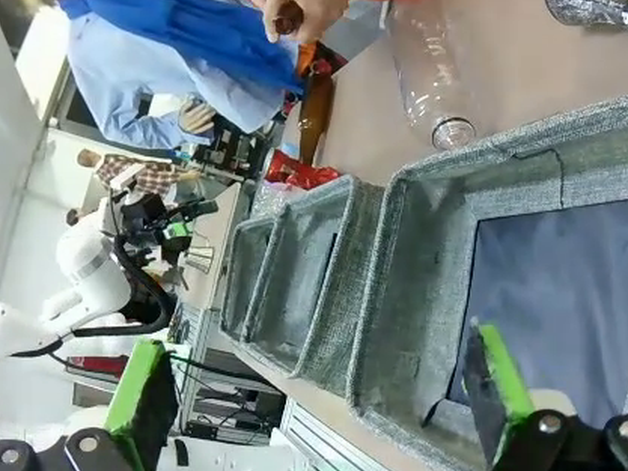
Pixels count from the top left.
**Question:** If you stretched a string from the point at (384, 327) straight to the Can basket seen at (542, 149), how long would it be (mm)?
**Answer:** They're about 215 mm apart.

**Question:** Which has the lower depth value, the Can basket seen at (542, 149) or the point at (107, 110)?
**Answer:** Pretty sure it's the Can basket seen at (542, 149).

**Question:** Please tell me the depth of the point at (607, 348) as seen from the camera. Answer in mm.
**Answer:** About 314 mm.

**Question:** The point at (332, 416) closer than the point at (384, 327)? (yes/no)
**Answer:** no

